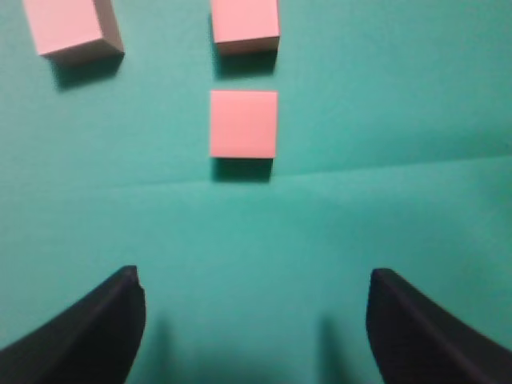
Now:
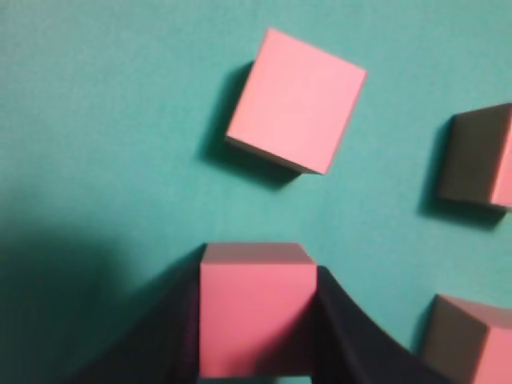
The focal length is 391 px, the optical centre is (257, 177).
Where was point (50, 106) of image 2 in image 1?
out of view
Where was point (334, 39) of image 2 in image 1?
out of view
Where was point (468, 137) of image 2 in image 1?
out of view
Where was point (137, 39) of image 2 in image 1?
out of view
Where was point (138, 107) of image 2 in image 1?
out of view
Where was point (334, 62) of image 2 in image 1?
out of view
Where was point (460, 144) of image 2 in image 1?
out of view
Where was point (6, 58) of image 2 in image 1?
out of view
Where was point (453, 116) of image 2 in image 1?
out of view
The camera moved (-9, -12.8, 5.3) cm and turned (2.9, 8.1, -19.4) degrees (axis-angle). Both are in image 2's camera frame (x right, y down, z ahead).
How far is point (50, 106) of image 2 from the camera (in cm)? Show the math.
In image 1: out of view, so can't triangulate
Depth ≈ 13.2 cm
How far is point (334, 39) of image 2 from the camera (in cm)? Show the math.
In image 1: out of view, so can't triangulate
Depth ≈ 14.0 cm
